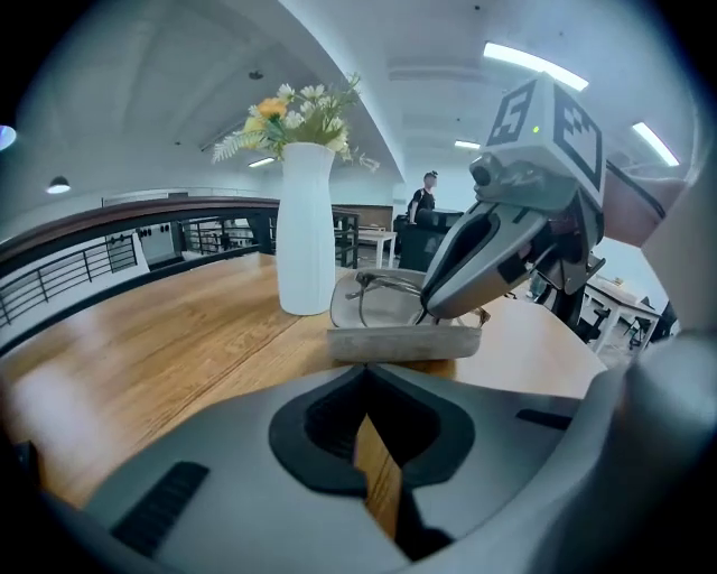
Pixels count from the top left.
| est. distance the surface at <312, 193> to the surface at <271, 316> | 187mm |
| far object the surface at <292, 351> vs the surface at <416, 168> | the surface at <416, 168> |
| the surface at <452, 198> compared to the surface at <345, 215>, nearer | the surface at <345, 215> |
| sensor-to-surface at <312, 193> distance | 203mm |
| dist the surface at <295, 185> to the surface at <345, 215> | 1512mm |
